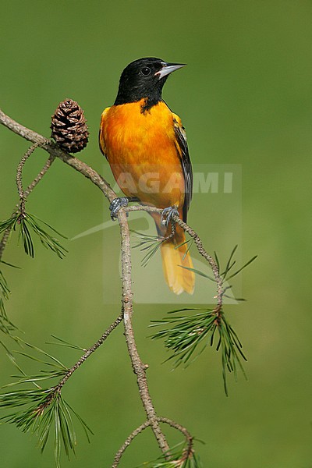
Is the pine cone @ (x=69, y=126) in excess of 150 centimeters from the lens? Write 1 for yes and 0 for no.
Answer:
0
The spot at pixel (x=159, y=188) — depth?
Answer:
The spot at pixel (x=159, y=188) sits 87.9 centimeters from the camera.
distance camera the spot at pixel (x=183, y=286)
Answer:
The distance from the camera to the spot at pixel (x=183, y=286) comes out to 91.7 centimeters.
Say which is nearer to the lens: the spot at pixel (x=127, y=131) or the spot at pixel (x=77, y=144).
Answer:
Between the spot at pixel (x=127, y=131) and the spot at pixel (x=77, y=144), the one that comes first in depth is the spot at pixel (x=77, y=144).
